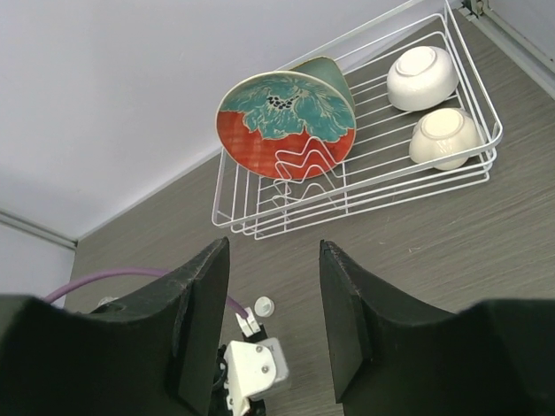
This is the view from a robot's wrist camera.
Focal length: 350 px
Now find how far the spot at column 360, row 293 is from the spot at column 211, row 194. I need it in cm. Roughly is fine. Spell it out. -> seventy centimetres
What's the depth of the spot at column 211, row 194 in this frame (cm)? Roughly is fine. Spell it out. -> seventy-six centimetres
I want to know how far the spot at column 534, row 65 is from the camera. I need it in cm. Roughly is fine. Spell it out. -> fifty-one centimetres
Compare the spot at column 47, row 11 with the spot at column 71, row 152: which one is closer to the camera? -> the spot at column 47, row 11
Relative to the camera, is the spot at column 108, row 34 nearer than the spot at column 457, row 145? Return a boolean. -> false
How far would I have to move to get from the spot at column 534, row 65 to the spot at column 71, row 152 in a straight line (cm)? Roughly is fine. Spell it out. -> ninety-two centimetres
